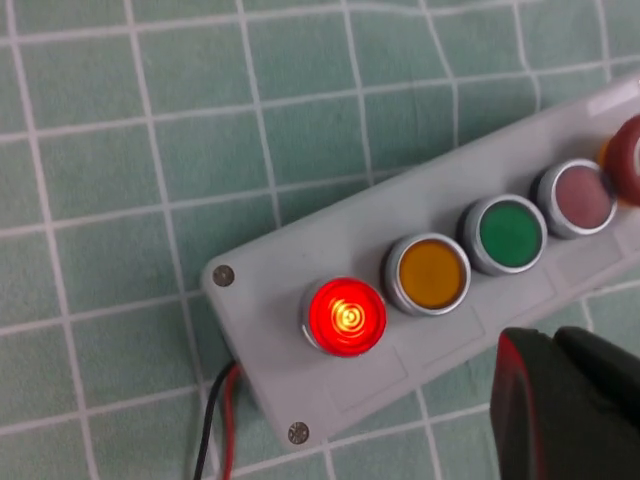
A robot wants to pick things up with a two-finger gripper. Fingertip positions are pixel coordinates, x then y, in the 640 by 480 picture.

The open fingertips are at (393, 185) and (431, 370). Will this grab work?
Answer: Yes

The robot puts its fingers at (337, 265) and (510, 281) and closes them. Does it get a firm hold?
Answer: No

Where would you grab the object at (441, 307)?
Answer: [[405, 203], [432, 348]]

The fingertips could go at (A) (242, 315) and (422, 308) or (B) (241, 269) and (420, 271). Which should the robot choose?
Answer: A

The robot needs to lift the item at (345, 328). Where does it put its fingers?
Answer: [[334, 244], [337, 388]]

